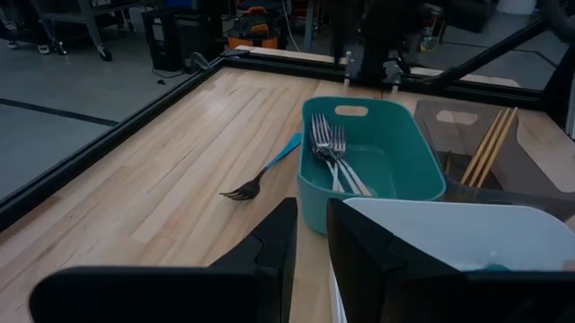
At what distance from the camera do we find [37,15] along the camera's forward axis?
3.196 metres

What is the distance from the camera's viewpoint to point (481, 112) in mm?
404

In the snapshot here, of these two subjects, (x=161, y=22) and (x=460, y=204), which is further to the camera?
(x=161, y=22)

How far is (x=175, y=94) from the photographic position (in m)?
0.575

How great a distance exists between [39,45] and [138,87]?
1.703 meters

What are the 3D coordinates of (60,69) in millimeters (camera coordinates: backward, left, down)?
(-2878, 2288, -948)

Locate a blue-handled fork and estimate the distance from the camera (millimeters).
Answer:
[265, 172], 409 millimeters

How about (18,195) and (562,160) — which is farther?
(562,160)

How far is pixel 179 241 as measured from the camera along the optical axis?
311mm

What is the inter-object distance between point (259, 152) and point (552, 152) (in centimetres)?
49.0

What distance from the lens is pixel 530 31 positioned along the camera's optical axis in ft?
1.743

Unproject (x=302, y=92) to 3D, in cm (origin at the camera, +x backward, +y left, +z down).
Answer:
(-62.8, -2.8, -15.4)

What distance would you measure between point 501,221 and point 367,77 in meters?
0.473

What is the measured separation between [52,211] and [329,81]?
0.567 meters

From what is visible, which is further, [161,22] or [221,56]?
[161,22]

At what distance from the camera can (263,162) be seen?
16.82 inches

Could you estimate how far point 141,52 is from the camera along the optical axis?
3.403 metres

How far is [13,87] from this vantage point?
8.244ft
